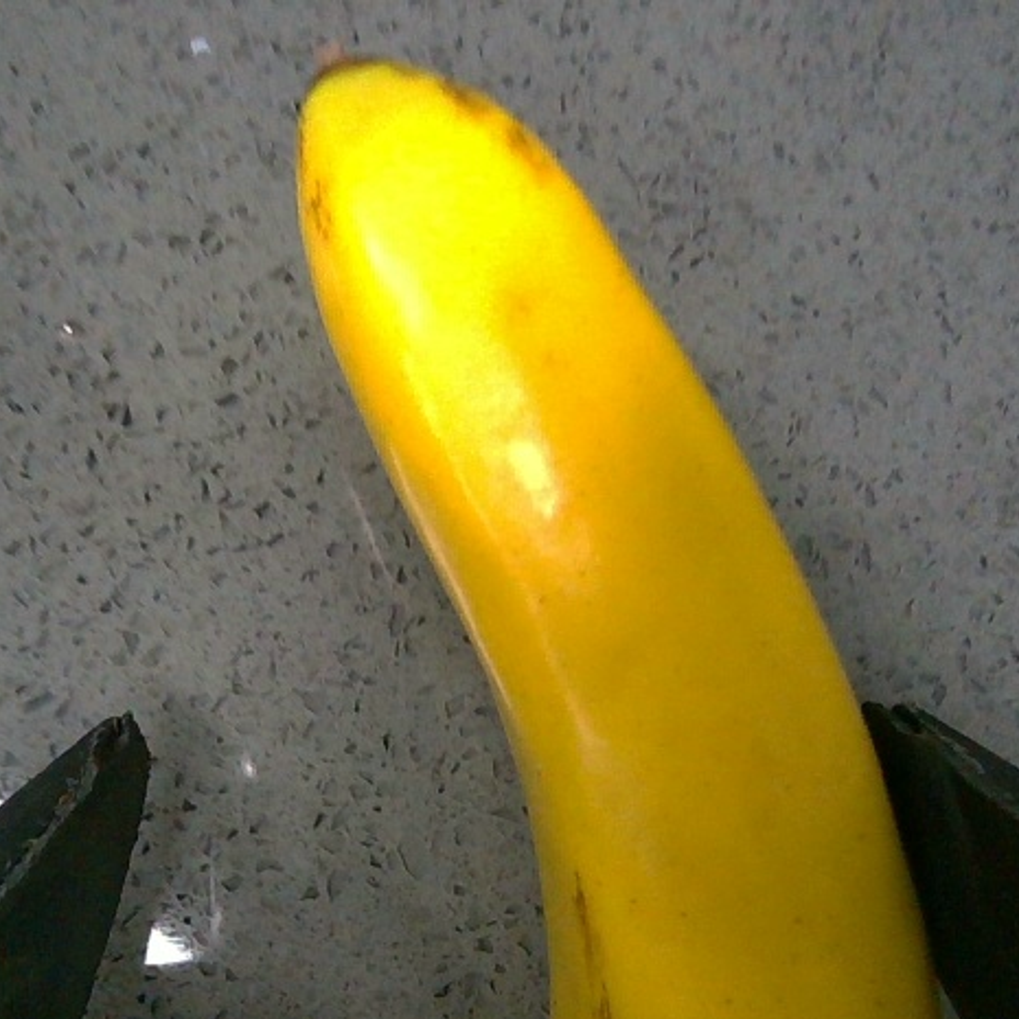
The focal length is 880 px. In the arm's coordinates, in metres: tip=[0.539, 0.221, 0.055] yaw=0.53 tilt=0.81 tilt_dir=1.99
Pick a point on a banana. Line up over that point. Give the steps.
Banana: pixel (577, 570)
Where the gripper would land: (440, 740)
Offset right in the image: about 0.006 m
Offset up in the image: about 0.015 m
Image right, in the arm's axes = (cos(yaw), sin(yaw)) = (cos(0.53), sin(0.53)) = (0.863, 0.506)
Image up, in the arm's axes = (-sin(yaw), cos(yaw)) = (-0.506, 0.863)
Move = offset right * image right + offset up * image up = 0.006 * (0.863, 0.506) + 0.015 * (-0.506, 0.863) = (-0.002, 0.016) m
Goal = tip + move = (0.539, 0.221) + (-0.002, 0.016) = (0.537, 0.237) m
Distance to move = sqrt((-0.002)^2 + 0.016^2) = 0.016 m
Lined up before moving (within 0.02 m)? 0.016 < 0.02, so yes
